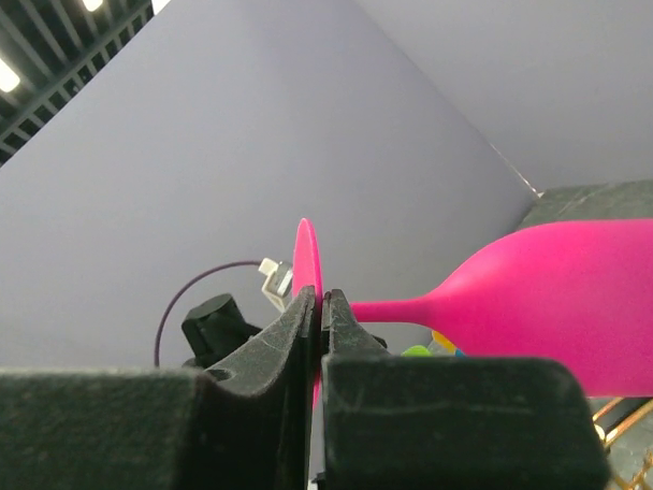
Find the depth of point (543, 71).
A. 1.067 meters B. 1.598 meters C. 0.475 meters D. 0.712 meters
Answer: D
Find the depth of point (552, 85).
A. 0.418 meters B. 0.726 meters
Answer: B
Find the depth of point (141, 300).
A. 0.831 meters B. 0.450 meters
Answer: A
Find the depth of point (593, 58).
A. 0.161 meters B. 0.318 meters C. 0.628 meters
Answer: C
